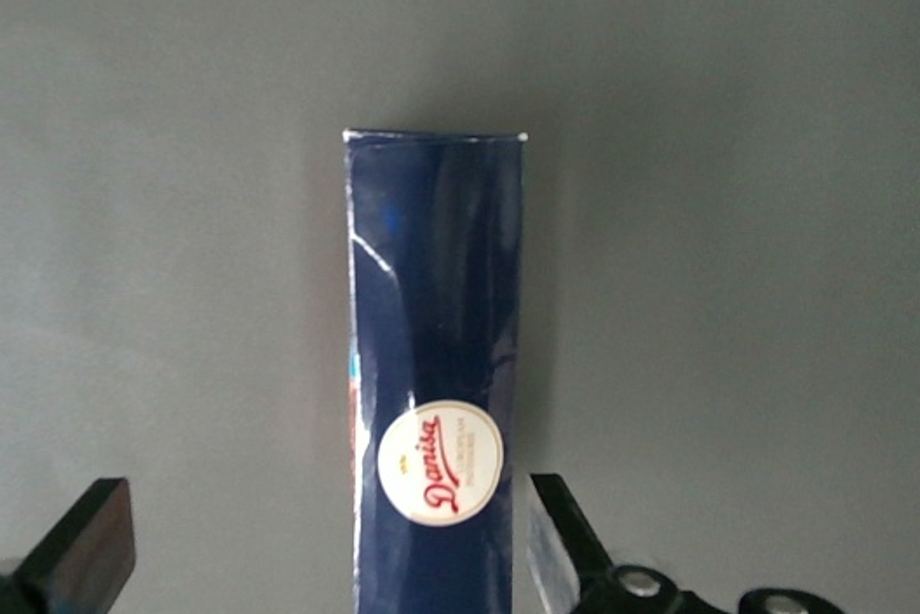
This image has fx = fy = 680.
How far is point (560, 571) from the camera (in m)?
0.118
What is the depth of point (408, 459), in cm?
16.6
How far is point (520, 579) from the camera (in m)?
0.236
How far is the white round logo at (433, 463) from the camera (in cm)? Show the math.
Physical size ≈ 3.1 cm
Edges: (378, 463), (502, 463)
Size in pixels = 502 − 378 = 124 px
Distance = focal length × physical size ÷ size in pixels = 680 × 3.1 ÷ 124 = 17.0 cm
